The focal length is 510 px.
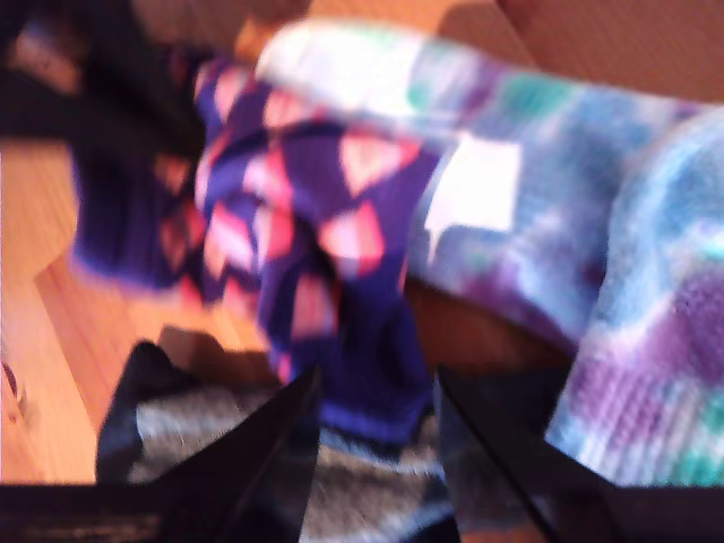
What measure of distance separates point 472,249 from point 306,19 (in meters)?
0.10

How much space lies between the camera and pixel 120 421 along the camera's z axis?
0.18 meters

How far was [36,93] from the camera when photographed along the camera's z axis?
14.0 cm

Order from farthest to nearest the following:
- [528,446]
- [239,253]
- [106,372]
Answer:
[106,372]
[239,253]
[528,446]

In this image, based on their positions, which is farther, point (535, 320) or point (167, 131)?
point (167, 131)

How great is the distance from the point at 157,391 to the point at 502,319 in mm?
121

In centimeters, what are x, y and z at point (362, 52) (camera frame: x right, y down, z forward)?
(-0.2, -7.0, 16.5)

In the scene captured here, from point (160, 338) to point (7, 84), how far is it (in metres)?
0.12

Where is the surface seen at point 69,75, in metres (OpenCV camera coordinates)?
(-0.085, -0.056, 0.147)

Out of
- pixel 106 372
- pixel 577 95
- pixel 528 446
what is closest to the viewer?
pixel 528 446

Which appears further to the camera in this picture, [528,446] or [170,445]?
[170,445]

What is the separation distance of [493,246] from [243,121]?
89 mm

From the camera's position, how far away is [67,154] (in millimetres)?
237

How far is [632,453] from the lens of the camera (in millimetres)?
124

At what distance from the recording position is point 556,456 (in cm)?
8.6

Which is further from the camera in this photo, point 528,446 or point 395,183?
point 395,183

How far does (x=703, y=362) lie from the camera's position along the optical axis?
0.392ft

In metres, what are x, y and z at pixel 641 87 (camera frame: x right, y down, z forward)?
(0.076, -0.051, 0.144)

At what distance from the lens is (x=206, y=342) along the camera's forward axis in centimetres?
21.0

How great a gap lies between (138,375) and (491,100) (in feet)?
0.50

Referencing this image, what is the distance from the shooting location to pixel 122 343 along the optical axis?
0.749ft

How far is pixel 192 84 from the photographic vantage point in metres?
0.18

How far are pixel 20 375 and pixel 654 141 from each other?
28.9 centimetres
